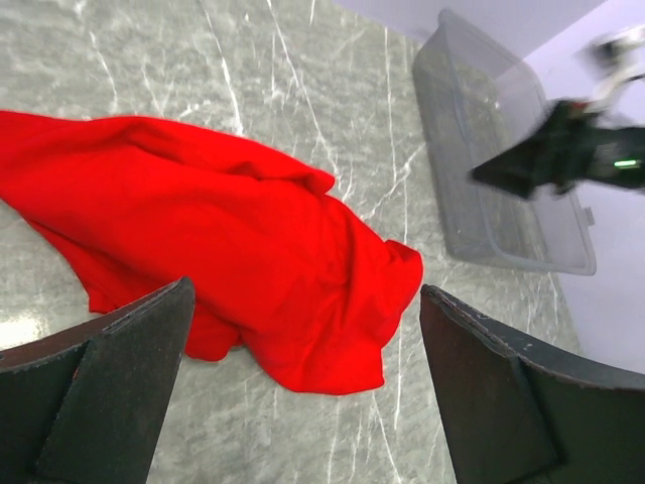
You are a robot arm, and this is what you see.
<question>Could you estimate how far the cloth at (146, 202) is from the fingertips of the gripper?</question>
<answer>~18.0 cm.</answer>
